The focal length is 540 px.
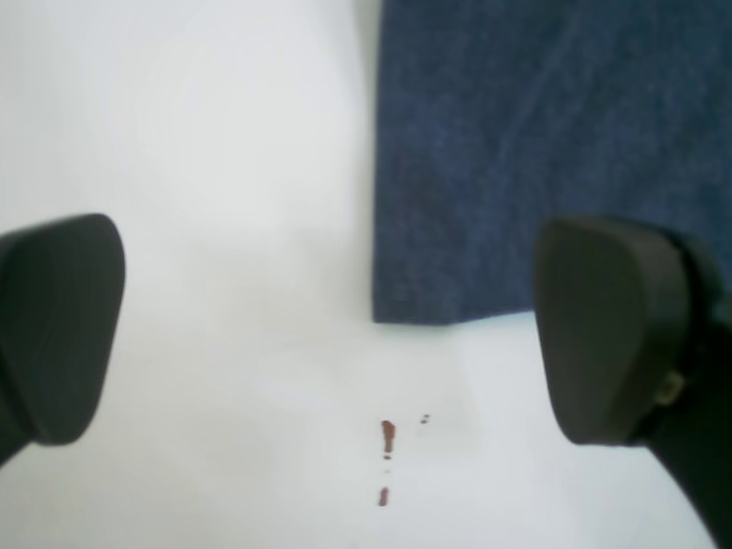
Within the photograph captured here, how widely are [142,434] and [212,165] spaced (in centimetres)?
7.8

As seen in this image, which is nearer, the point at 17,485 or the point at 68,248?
the point at 68,248

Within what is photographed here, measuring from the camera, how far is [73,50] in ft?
0.511

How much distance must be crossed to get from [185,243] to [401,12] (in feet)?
0.290

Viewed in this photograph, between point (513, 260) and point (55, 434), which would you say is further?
point (513, 260)

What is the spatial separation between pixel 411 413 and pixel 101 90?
0.129 metres

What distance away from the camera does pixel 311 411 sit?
0.146 meters

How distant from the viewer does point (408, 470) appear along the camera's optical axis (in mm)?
145

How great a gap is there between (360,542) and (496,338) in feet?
0.217

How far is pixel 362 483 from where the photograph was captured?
145mm

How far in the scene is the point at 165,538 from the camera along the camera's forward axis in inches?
5.57

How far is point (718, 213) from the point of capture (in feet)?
0.473

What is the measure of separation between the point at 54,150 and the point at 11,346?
105 millimetres

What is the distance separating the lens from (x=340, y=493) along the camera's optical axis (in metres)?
0.144

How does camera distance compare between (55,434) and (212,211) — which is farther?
(212,211)

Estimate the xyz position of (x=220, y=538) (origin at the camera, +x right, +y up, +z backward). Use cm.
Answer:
(-4.0, -7.1, -14.2)

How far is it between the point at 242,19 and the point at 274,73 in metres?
0.020

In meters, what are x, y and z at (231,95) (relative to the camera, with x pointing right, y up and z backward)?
(-0.039, 0.052, -0.155)

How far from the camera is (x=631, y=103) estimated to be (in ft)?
0.482

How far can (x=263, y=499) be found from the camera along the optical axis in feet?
0.471

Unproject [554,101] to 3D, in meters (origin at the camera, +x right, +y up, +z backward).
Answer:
(0.051, 0.047, -0.148)
